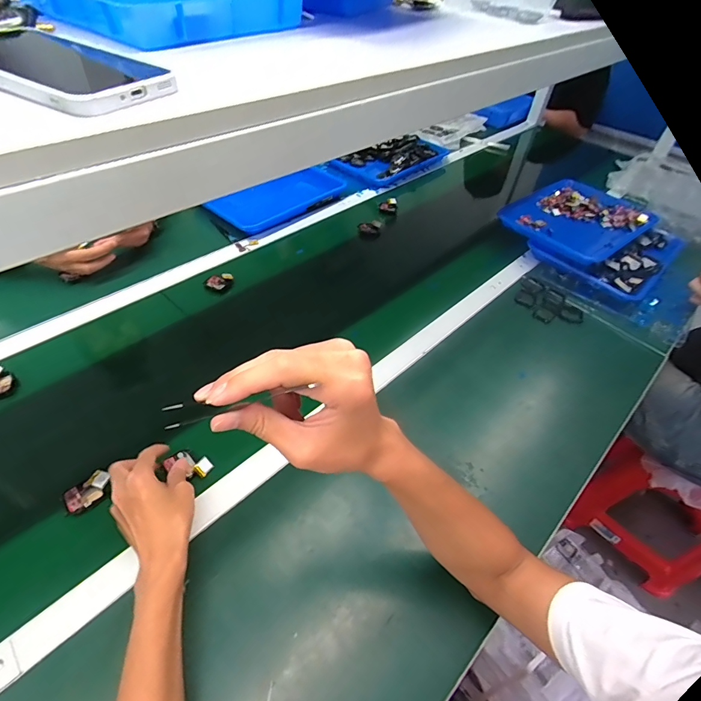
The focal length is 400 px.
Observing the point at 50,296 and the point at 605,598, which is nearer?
the point at 605,598

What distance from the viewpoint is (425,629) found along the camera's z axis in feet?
1.39

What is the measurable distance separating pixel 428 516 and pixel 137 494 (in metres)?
0.30

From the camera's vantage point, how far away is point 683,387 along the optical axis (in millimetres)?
838

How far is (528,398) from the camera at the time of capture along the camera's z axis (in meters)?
0.64

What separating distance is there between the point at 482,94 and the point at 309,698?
707 millimetres

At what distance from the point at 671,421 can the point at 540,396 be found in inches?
16.07

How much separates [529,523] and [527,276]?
1.664ft

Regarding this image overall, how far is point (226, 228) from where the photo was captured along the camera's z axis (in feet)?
2.95

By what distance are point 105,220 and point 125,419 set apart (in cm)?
77.5

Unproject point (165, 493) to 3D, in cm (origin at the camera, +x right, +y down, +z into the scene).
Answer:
(-20.0, 15.5, 43.4)

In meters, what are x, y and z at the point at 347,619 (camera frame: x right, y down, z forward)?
(-0.003, 0.283, 0.423)

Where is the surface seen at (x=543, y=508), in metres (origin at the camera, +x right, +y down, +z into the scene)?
(0.263, 0.215, 0.546)

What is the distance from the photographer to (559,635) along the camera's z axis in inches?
12.56

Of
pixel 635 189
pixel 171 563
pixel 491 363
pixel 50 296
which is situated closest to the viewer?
pixel 171 563

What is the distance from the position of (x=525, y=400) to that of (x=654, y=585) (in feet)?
2.99

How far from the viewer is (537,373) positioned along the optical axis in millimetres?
692

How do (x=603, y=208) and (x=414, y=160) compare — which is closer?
(x=603, y=208)

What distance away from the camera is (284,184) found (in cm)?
107.3

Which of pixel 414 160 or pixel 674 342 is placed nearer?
pixel 674 342

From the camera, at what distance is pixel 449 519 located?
350 millimetres

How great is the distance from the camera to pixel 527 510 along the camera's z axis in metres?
0.55

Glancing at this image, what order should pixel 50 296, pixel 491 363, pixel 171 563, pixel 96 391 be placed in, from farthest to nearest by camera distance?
pixel 96 391, pixel 50 296, pixel 491 363, pixel 171 563
